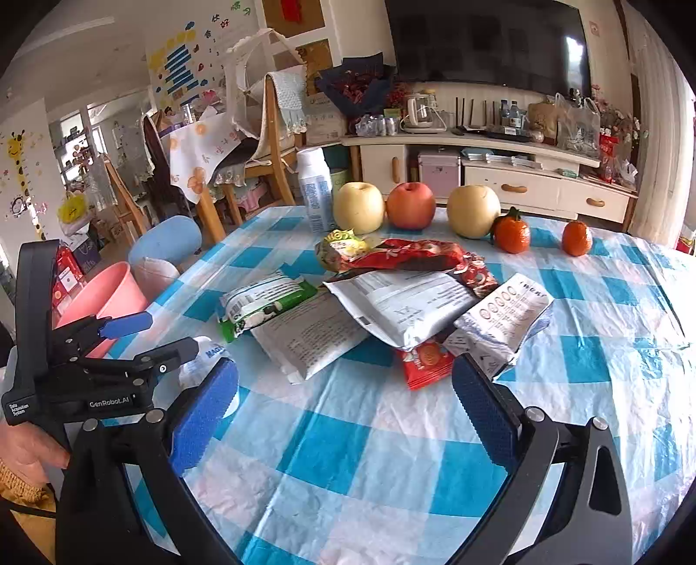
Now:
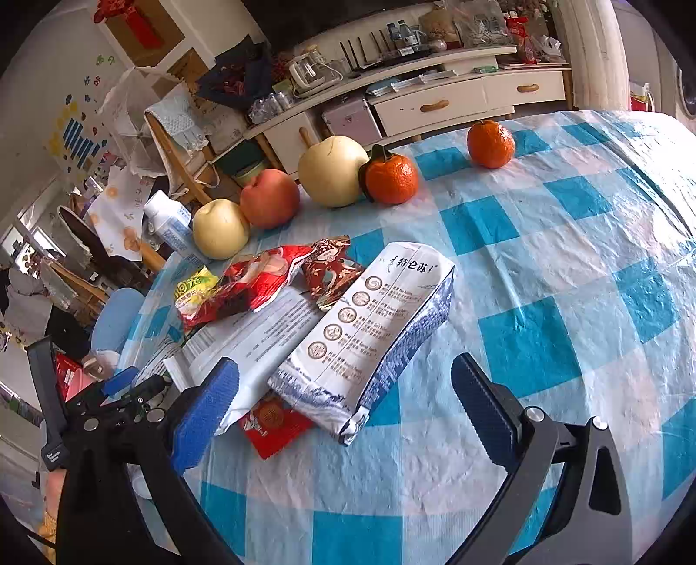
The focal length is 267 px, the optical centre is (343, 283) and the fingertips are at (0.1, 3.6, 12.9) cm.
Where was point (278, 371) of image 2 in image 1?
[462, 317]
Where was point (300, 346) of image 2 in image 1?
[473, 308]
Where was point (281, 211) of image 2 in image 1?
[422, 218]
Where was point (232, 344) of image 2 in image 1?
[412, 291]
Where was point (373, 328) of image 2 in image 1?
[515, 314]
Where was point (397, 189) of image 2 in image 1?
[518, 242]
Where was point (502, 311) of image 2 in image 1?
[572, 335]
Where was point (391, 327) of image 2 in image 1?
[525, 317]
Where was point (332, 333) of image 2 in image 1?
[492, 308]
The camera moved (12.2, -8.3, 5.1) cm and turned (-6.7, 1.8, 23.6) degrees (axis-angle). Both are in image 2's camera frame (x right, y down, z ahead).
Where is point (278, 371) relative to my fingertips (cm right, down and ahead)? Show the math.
In image 1: (462, 317)
Lens distortion: too large to triangulate
Depth by eye ≈ 14.3 cm
Right of the camera ≈ -3.7 cm
Down from the camera ≈ 5.0 cm
Offset = (right, down, depth) − fingertips = (-3.7, 5.0, 14.3) − (0.1, 3.6, 12.9) = (-3.8, 1.4, 1.4) cm
Between the fingers? maybe
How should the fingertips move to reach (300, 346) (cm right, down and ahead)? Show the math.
In image 1: (473, 308)
Lens distortion: too large to triangulate
Depth by eye ≈ 15.3 cm
Right of the camera ≈ -2.6 cm
Down from the camera ≈ 3.7 cm
Offset = (right, down, depth) − fingertips = (-2.6, 3.7, 15.3) − (0.1, 3.6, 12.9) = (-2.7, 0.1, 2.4) cm
Between the fingers? no
